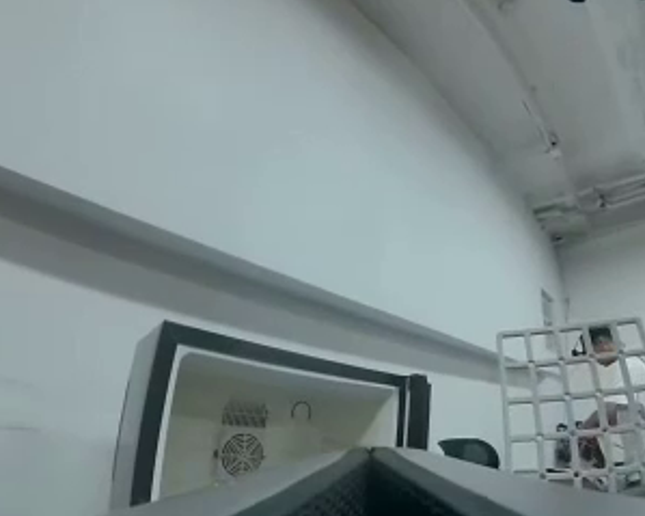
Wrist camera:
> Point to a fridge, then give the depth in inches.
(270, 409), 23.3 inches
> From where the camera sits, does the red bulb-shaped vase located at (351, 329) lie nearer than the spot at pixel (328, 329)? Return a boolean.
Red bulb-shaped vase not found.
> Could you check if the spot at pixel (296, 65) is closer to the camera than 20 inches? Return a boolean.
False
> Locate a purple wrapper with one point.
Purple wrapper not found.
